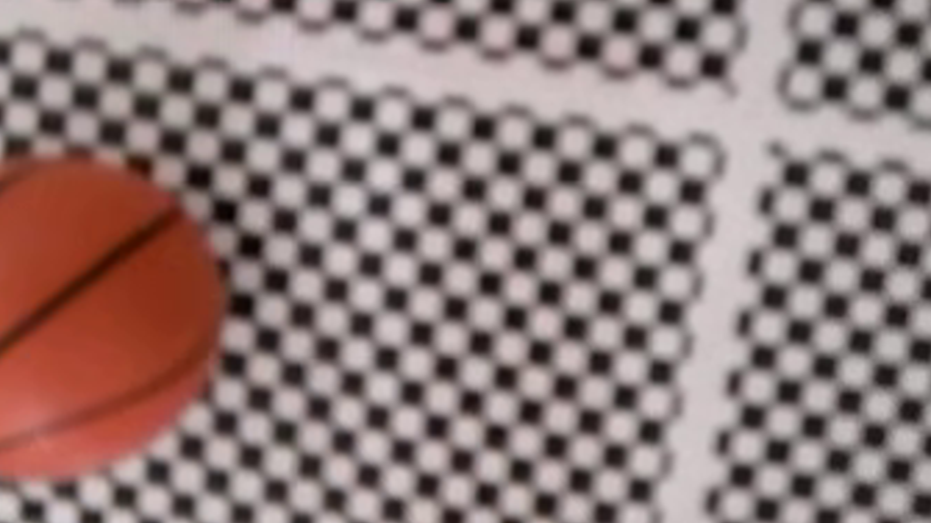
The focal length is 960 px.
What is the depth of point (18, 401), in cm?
15.3
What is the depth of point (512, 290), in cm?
21.0
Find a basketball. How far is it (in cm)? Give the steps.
Position in the image: (45, 296)
Edges: (43, 159), (43, 477)
Span in pixels = 477 − 159 = 318 px
Physical span ≈ 5.3 cm
Distance = focal length × physical span / span in pixels = 960 × 5.3 / 318 = 16.0 cm
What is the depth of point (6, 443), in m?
0.157
